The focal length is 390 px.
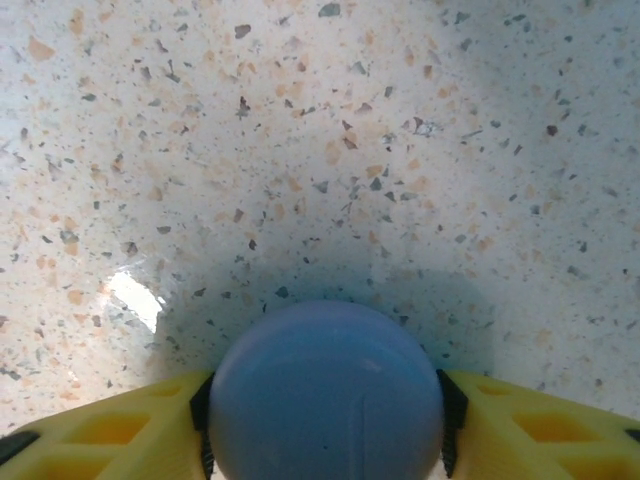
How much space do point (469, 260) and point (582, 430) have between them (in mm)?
39

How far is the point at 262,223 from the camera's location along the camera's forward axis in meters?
0.088

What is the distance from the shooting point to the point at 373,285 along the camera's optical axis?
9.0 centimetres

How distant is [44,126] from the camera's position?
0.085 m

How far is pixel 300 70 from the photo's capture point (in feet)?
0.272

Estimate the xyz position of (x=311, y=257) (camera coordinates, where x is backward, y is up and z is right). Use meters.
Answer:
(-0.089, -0.003, -0.002)

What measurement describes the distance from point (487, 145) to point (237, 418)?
3.01 inches

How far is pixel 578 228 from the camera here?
0.088 meters

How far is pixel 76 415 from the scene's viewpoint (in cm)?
6.8

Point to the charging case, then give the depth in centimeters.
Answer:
(325, 385), 7.2 centimeters

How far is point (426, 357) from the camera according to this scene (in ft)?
0.262

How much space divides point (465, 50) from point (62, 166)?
0.299 feet

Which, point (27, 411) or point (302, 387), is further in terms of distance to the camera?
point (27, 411)

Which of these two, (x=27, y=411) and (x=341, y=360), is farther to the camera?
(x=27, y=411)

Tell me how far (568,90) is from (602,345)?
6.0 cm

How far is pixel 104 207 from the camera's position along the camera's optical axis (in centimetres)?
8.7

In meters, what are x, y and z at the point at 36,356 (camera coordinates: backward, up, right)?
(-0.093, -0.027, -0.068)
